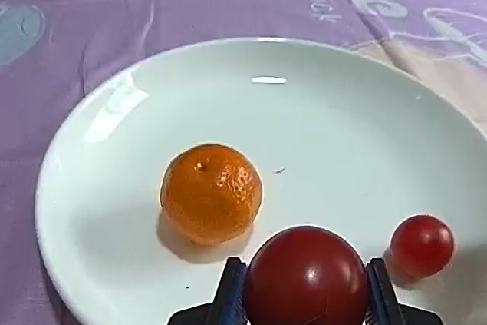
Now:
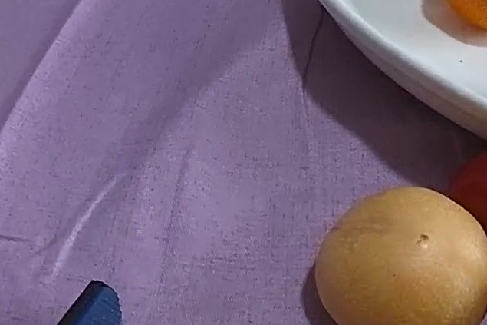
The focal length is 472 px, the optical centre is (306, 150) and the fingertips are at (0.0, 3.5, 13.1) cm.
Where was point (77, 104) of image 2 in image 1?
out of view
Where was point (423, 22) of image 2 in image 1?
[156, 246]
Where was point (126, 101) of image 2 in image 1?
out of view
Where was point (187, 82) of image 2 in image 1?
out of view
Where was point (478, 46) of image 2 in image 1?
[205, 263]
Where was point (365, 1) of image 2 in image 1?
[99, 238]
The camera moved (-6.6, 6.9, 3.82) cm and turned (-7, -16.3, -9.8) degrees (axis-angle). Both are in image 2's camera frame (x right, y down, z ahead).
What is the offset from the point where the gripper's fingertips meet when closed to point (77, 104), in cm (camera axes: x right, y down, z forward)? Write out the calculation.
Same point in image 1: out of view, so can't triangulate
Depth: about 17.3 cm
Right of the camera: about -9.2 cm
Down from the camera: about -1.9 cm
From the fingertips = (right, down, depth) - fingertips = (-9.2, -1.9, 17.3) - (0.0, 3.5, 13.1) = (-9.2, -5.4, 4.2) cm
If I closed now, would that point be between the fingertips? no
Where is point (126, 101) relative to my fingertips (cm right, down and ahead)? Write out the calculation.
Same point in image 1: out of view, so can't triangulate
Depth: about 17.5 cm
Right of the camera: about -7.1 cm
Down from the camera: about -1.9 cm
From the fingertips = (right, down, depth) - fingertips = (-7.1, -1.9, 17.5) - (0.0, 3.5, 13.1) = (-7.1, -5.4, 4.4) cm
If I closed now, would that point be between the fingertips? no
